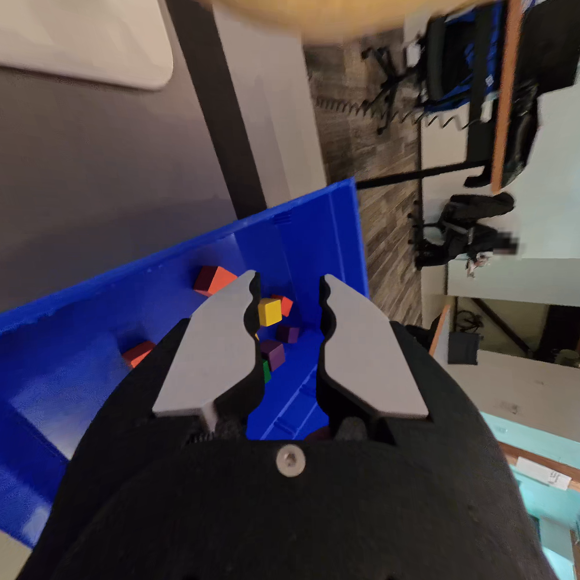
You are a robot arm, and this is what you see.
(1) Is the spot at pixel (569, 143) in front of the spot at pixel (576, 17), as seen from the camera? Return a boolean.
Solution: False
(2) Is the spot at pixel (30, 248) in front of the spot at pixel (11, 503), as seen from the camera? Return a boolean.
Solution: False
(3) Is the spot at pixel (125, 25) in front of the spot at pixel (48, 18), as seen from the camera? Return a boolean.
Solution: False
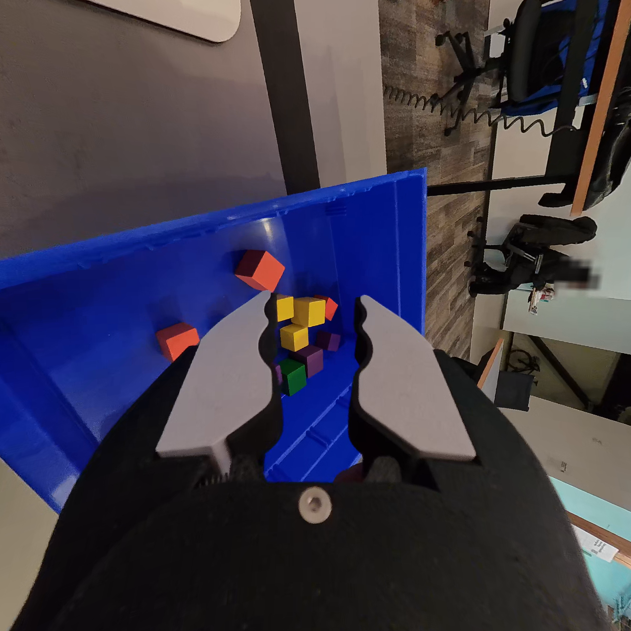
(4) Is the spot at pixel (458, 174) in front of the spot at pixel (388, 167), as seen from the camera? Return a boolean.
Solution: False
(5) Is the spot at pixel (574, 621) in front of the spot at pixel (391, 218), as seen from the camera? Return a boolean.
Solution: True
(6) Is the spot at pixel (172, 188) in front of the spot at pixel (59, 436), as seen from the camera? Return a boolean.
Solution: False
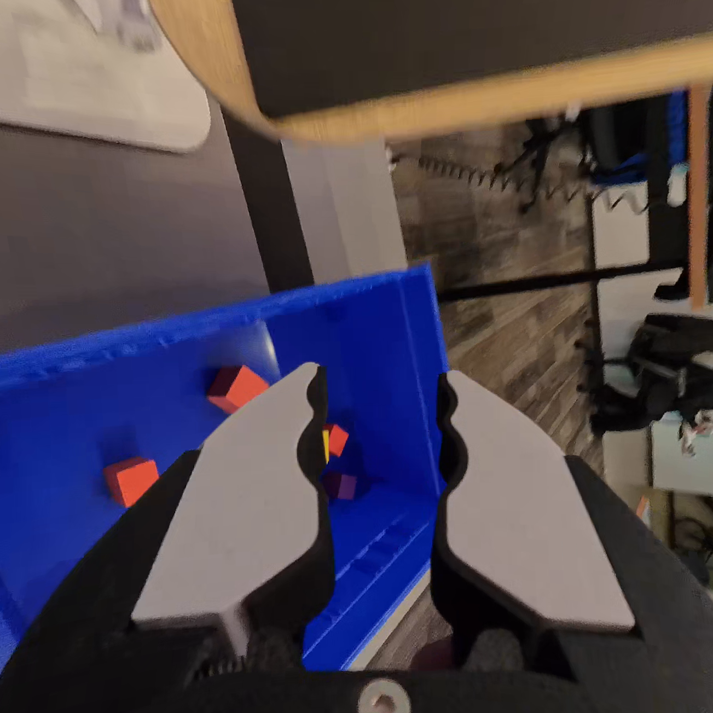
(7) Is the spot at pixel (68, 474) in front of the spot at pixel (384, 80), as seen from the camera? Return a boolean.
Solution: False
(8) Is the spot at pixel (448, 54) in front of the spot at pixel (615, 312), as seen from the camera? Return a boolean.
Solution: True
(9) Is the spot at pixel (189, 584) in front of the spot at pixel (152, 304), as seen from the camera? Return a boolean.
Solution: True
